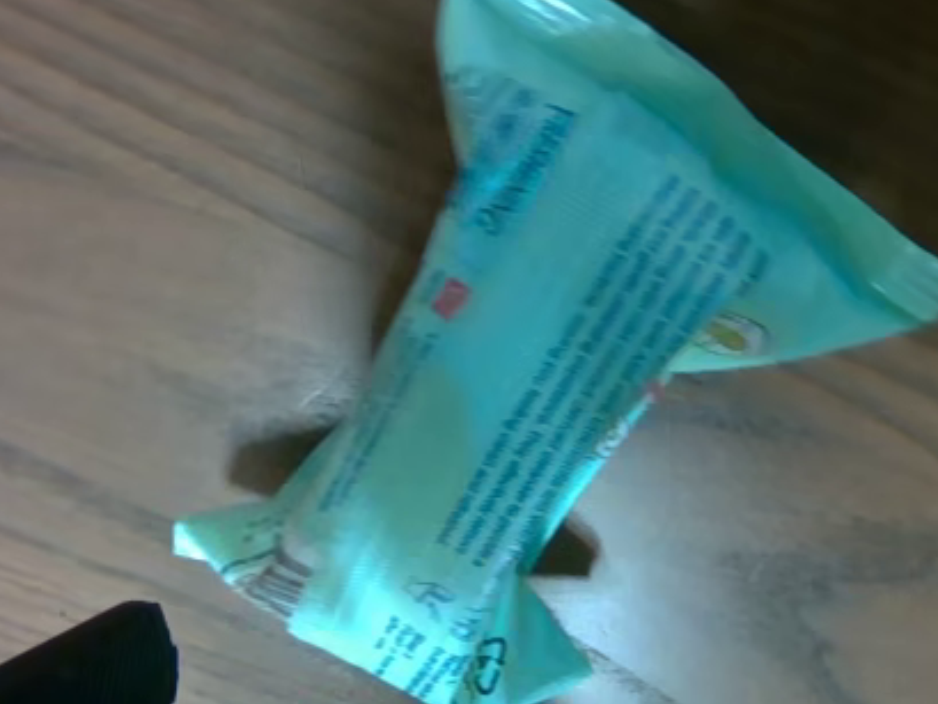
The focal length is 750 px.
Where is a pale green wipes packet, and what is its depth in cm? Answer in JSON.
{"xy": [652, 248], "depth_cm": 9.6}
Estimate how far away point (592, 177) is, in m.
0.097
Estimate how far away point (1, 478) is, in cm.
16.1
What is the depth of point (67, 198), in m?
0.140
